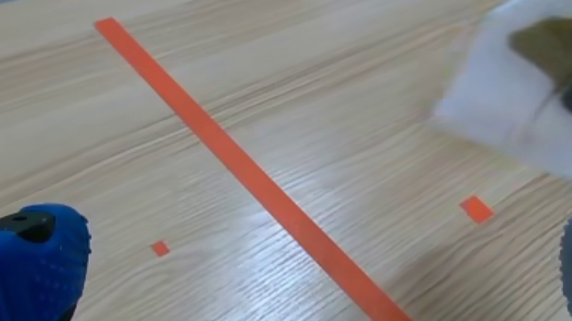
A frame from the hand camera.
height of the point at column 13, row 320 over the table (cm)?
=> 20.9 centimetres
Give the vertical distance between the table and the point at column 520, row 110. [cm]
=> 12.5 centimetres
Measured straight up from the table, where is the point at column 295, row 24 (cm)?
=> 0.0 centimetres
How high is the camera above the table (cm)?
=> 29.7 centimetres
